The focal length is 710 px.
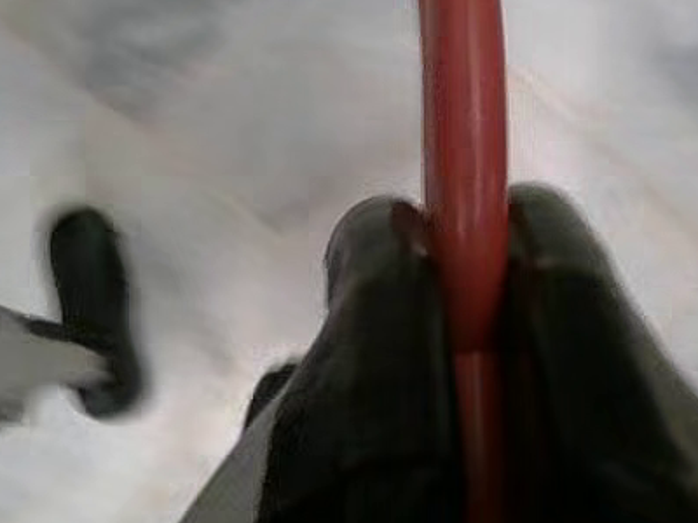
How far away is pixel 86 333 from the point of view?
1.797 ft

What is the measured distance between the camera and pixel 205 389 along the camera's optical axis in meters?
0.629

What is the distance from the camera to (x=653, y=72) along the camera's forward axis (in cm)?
58.5

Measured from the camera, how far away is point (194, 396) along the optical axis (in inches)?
24.79

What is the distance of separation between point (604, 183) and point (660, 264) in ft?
0.283

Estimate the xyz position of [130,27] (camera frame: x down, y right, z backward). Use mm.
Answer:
(-199, -186, -600)

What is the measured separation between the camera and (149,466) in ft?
2.070

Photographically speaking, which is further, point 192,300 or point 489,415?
point 192,300

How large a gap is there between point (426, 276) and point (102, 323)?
0.538 metres

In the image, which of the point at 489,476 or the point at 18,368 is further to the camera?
the point at 18,368

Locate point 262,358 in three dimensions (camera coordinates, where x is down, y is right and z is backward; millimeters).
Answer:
(84, -76, -624)

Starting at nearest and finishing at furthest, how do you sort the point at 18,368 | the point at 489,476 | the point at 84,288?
1. the point at 489,476
2. the point at 18,368
3. the point at 84,288

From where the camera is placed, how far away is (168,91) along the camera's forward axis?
23.76 inches

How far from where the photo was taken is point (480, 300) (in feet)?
0.238

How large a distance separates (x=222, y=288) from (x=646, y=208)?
37.3cm

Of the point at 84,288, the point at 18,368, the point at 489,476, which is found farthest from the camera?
the point at 84,288

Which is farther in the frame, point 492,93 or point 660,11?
point 660,11

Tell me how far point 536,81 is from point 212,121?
0.908ft

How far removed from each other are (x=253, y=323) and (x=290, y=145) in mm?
158

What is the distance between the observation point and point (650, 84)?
58.6 centimetres

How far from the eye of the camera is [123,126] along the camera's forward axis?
609 mm

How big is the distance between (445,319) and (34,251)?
626 mm

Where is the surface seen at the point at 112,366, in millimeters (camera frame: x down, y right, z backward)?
(85, -190, -574)
